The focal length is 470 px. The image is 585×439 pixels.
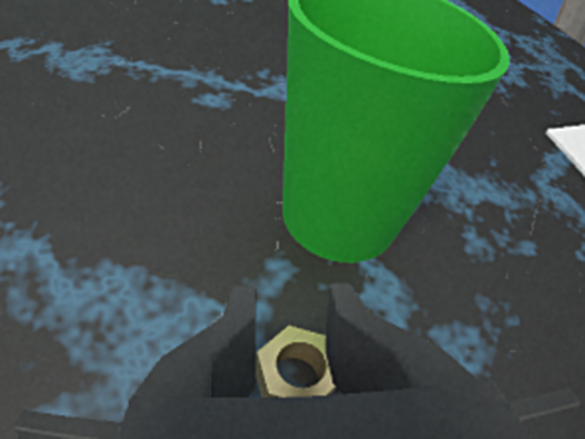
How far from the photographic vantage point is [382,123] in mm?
132

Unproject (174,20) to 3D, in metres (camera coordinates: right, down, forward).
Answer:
(-0.086, -0.145, 0.315)

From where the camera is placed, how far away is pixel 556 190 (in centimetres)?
25.3

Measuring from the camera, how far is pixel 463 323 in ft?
0.604

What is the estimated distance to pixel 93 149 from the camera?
0.215 metres

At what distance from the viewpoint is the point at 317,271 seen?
0.626ft

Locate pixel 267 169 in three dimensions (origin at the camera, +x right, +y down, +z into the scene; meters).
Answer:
(-0.012, -0.024, 0.226)

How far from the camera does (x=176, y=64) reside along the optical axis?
0.276 metres

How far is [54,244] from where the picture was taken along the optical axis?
0.578 ft

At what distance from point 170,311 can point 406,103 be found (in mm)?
110

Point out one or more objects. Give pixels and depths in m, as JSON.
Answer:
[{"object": "cup", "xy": [374, 109], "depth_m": 0.129}, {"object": "nut", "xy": [293, 349], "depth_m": 0.158}]

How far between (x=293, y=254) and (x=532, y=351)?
112 mm

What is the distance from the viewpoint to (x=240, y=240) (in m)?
0.195

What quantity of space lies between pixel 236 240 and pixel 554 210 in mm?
179
